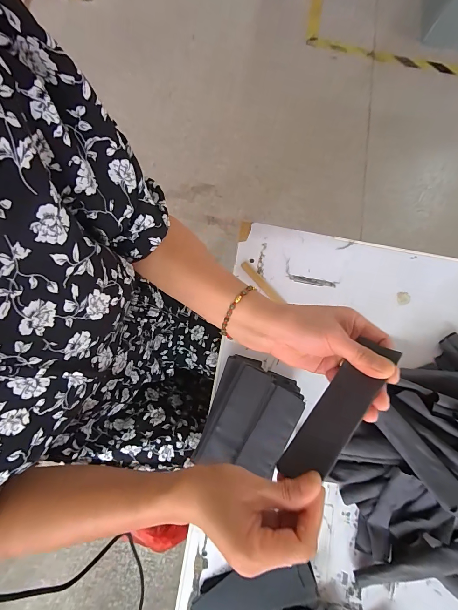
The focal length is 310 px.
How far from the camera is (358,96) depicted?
5.395 ft

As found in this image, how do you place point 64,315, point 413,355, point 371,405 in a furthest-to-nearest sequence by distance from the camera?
point 413,355, point 371,405, point 64,315

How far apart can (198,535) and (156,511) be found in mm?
232

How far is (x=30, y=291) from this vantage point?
0.721 ft

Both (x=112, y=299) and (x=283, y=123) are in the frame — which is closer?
(x=112, y=299)

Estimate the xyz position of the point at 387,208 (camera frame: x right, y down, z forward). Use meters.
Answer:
(0.761, -0.463, 1.477)

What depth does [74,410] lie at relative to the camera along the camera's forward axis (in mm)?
291

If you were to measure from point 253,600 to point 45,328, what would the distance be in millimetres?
471

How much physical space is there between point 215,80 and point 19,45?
1863 mm

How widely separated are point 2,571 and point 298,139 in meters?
2.226

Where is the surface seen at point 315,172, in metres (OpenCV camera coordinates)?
(0.435, -0.664, 1.544)

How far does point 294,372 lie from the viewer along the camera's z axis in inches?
19.33

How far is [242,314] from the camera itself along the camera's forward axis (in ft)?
1.071

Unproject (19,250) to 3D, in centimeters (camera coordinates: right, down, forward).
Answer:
(-14.1, -3.7, 20.7)

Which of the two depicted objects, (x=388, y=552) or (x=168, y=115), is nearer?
(x=388, y=552)

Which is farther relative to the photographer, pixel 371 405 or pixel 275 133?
pixel 275 133

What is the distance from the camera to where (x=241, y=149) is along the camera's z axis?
64.48 inches

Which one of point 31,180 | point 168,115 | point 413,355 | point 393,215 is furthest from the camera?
point 168,115

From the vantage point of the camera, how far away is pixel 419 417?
1.438ft

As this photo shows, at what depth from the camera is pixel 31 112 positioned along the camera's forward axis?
0.655 ft

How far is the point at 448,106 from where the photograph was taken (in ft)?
5.188

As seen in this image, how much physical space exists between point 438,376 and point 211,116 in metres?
1.708

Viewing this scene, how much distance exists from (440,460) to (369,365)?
0.258 meters
